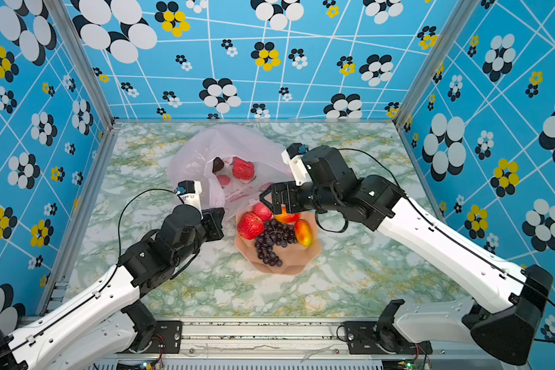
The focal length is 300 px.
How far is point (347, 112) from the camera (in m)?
1.246
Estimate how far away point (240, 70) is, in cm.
109.9
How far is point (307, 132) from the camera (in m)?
1.201
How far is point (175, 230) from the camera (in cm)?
54.3
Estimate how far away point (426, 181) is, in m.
1.095
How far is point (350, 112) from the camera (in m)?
1.245
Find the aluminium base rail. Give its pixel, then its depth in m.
(258, 351), 0.739 m
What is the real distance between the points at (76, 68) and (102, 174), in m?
0.374
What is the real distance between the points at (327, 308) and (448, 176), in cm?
59.9
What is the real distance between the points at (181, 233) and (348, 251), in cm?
56.6
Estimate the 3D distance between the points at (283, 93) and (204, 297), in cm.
76.0
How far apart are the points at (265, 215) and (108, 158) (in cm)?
63.2
